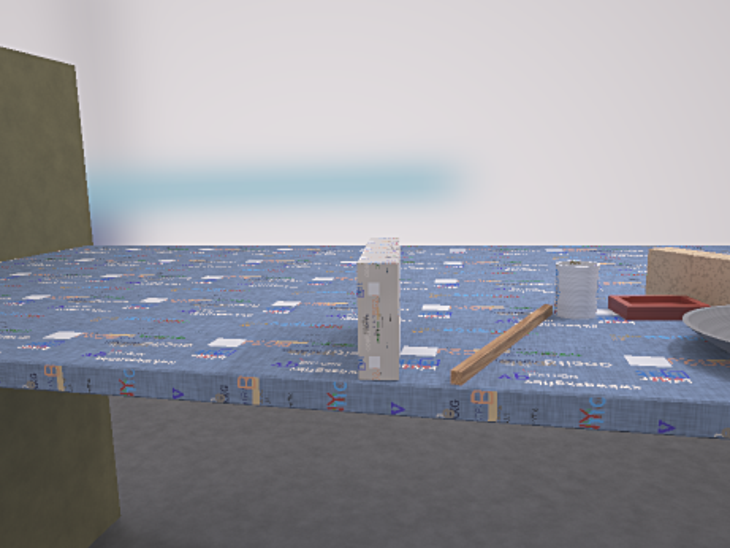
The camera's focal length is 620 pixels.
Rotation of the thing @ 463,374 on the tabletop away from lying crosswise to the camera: 60 degrees
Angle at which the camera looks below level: 9 degrees
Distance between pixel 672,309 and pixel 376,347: 0.40 meters
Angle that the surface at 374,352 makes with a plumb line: 0 degrees
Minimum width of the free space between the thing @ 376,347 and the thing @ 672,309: 0.26 meters
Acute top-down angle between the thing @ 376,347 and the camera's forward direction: 4 degrees
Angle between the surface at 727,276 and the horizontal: 90 degrees
